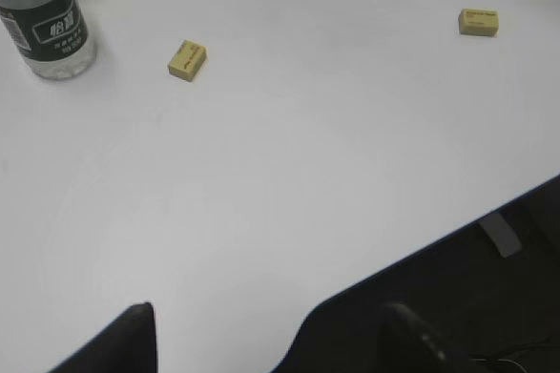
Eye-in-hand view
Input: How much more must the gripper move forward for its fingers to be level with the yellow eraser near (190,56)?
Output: 0.326 m.
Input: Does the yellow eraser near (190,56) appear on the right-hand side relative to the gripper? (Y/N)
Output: N.
